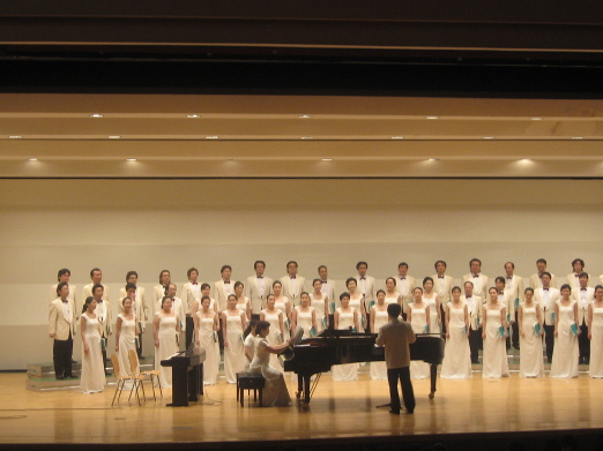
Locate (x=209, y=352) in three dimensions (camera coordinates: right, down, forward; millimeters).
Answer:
(-1358, 1878, 13832)

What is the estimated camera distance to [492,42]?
9.15 metres

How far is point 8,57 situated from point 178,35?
2.07 m

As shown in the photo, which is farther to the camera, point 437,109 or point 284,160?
point 284,160

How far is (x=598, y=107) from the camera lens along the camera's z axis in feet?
39.0

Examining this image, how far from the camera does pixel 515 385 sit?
13.5m

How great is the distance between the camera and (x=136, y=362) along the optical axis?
38.9 feet

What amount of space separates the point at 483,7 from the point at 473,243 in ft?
26.7

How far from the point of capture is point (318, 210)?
1634 centimetres

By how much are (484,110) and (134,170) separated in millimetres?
6091

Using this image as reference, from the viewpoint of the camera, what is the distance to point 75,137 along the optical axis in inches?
508

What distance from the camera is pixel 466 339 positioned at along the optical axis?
563 inches

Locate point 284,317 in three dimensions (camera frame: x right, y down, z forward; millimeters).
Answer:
(-249, 1371, 13907)

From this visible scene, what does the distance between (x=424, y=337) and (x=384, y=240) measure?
486cm

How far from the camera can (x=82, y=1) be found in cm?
858

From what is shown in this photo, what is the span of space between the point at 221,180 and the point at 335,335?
563 cm

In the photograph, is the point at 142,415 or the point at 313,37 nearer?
the point at 313,37

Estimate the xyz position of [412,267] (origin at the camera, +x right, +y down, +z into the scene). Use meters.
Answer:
(1.95, 0.73, 16.49)

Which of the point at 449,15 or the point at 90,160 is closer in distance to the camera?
the point at 449,15

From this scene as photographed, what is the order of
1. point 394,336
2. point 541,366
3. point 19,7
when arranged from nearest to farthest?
point 19,7, point 394,336, point 541,366

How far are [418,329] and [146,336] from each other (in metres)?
4.70

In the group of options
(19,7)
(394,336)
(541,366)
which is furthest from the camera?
(541,366)

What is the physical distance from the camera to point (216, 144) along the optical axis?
545 inches
